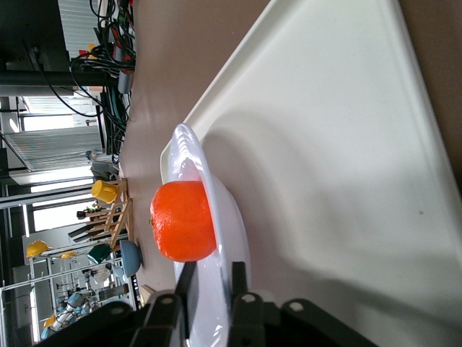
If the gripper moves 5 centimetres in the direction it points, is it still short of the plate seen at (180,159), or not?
Yes

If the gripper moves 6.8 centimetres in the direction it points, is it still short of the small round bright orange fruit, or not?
No

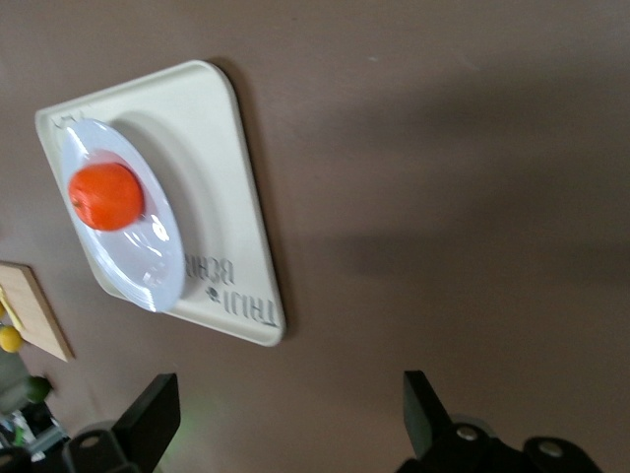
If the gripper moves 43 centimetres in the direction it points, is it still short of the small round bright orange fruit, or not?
No

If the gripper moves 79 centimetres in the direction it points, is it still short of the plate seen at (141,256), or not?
No

